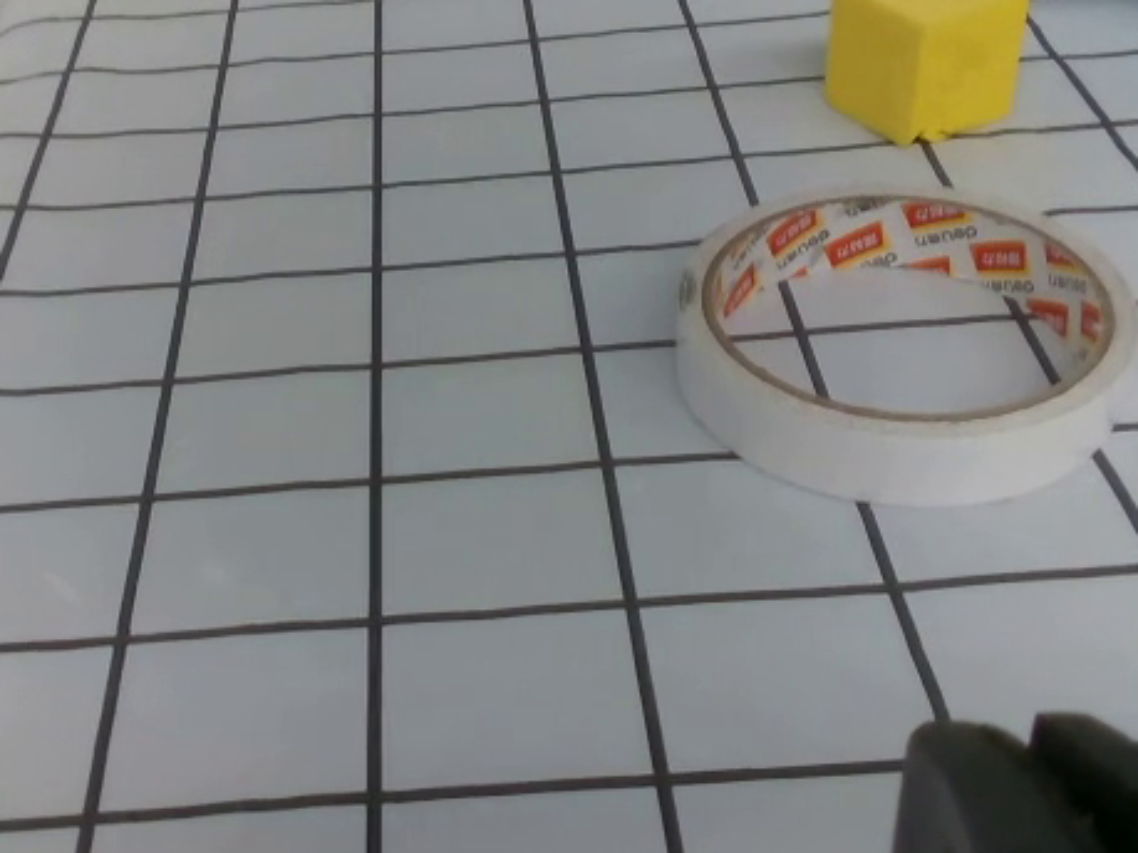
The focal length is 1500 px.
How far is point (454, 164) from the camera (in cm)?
44.3
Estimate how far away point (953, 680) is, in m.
0.281
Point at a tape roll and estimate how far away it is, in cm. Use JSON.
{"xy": [906, 345], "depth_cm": 36.0}
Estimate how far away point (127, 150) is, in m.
0.465
